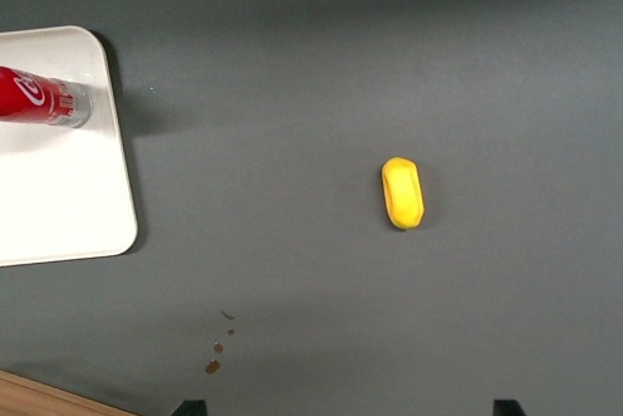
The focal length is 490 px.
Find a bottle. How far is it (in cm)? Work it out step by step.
Position in the image: (1, 92)
Edge pixels: (24, 122), (32, 74)
Apparent size = sqrt((32 - 24)**2 + (122 - 74)**2) = 49 px
True size ~ 4.8 cm
Depth = focal length * true size / apparent size = 490 * 4.8 / 49 = 48.0 cm
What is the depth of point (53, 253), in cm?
59.8
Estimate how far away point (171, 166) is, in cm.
58.2
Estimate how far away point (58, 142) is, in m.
0.575
